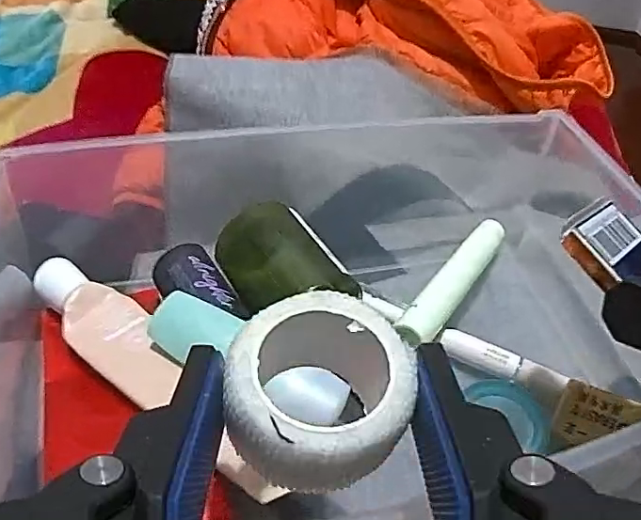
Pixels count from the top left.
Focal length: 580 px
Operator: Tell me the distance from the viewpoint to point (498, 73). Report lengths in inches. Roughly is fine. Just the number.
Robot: 16
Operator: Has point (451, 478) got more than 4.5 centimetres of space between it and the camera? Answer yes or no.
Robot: yes
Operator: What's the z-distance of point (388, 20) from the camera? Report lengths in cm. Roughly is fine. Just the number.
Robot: 45
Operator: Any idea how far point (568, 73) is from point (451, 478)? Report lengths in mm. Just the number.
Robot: 563
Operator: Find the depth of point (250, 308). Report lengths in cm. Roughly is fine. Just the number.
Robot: 22
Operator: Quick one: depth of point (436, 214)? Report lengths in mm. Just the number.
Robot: 279
